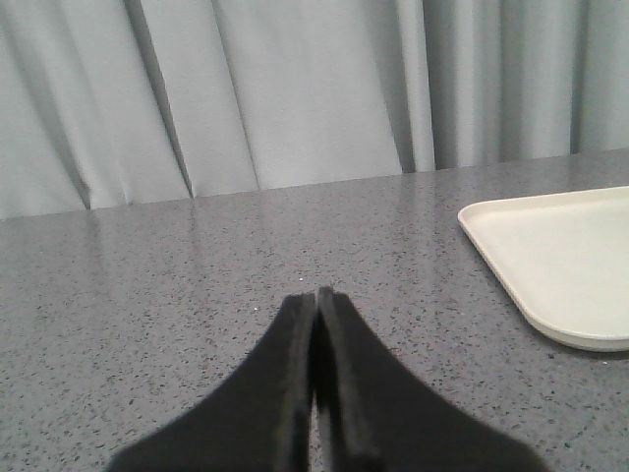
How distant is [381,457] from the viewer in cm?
5.7

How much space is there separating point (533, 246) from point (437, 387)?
18.2cm

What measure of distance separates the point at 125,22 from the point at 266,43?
166 millimetres

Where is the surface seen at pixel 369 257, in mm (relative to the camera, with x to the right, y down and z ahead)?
(45, 36, 399)

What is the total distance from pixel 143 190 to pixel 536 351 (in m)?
0.52

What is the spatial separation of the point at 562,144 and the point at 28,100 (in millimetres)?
679

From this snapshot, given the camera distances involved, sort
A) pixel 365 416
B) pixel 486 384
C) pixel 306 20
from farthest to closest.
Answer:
1. pixel 306 20
2. pixel 486 384
3. pixel 365 416

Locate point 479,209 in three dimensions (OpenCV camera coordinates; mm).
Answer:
(150, -4, 444)

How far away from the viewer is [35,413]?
262mm

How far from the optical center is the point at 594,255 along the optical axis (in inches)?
13.77

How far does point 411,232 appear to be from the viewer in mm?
438

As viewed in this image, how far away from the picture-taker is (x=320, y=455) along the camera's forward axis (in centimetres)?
22.4

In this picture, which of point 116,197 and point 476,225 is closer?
point 476,225

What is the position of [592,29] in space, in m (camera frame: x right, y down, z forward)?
(0.349, -0.232, 0.612)

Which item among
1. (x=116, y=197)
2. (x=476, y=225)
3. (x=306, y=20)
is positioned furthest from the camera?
(x=116, y=197)

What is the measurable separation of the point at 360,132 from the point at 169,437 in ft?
1.89

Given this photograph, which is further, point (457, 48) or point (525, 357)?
point (457, 48)

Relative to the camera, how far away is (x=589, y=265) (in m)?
0.34

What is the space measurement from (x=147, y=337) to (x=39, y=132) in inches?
16.61

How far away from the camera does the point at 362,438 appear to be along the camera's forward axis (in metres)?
0.06

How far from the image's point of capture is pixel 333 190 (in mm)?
596

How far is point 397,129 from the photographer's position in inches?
24.96
